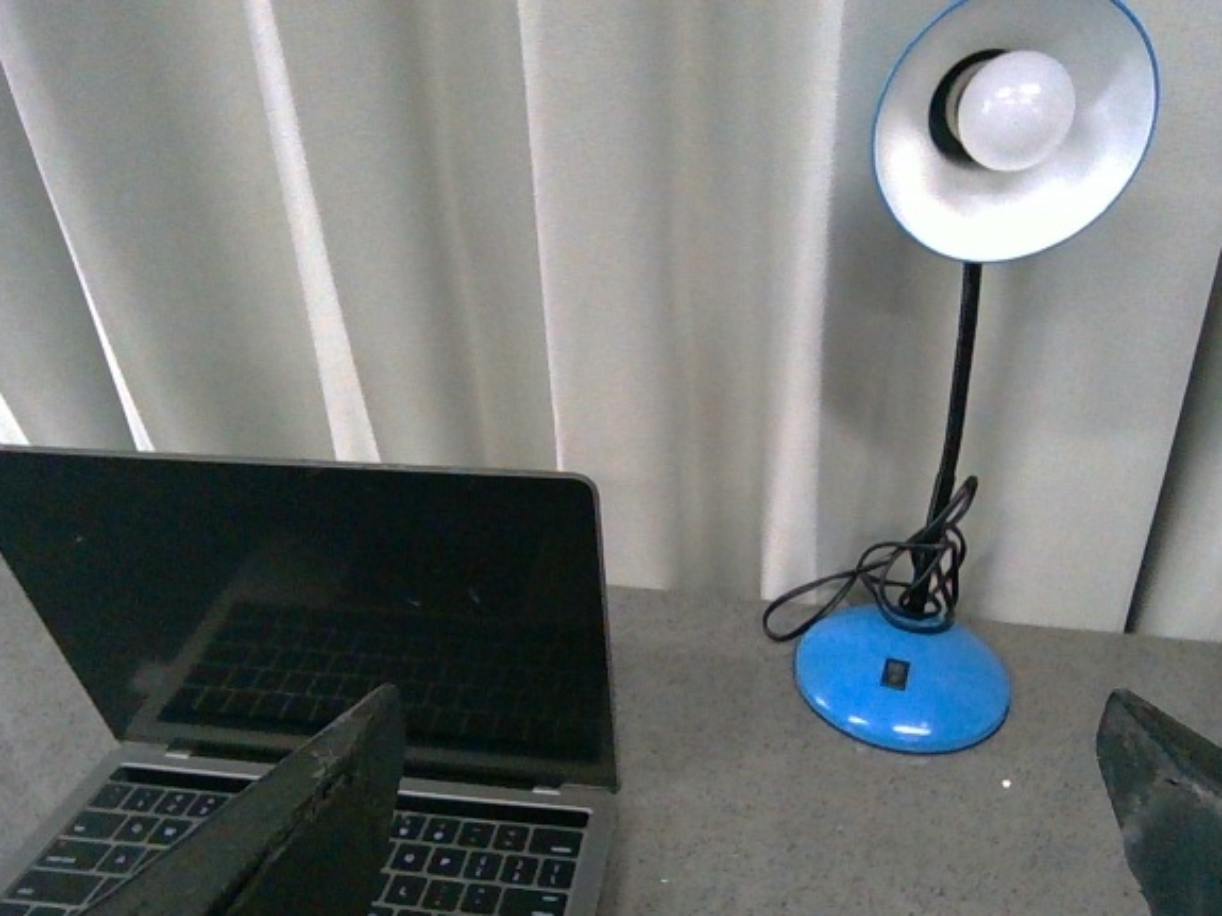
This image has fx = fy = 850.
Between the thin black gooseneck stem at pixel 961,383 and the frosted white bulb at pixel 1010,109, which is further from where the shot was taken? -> the thin black gooseneck stem
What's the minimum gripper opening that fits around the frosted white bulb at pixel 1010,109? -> 0.048 m
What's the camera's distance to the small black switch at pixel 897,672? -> 0.527 m
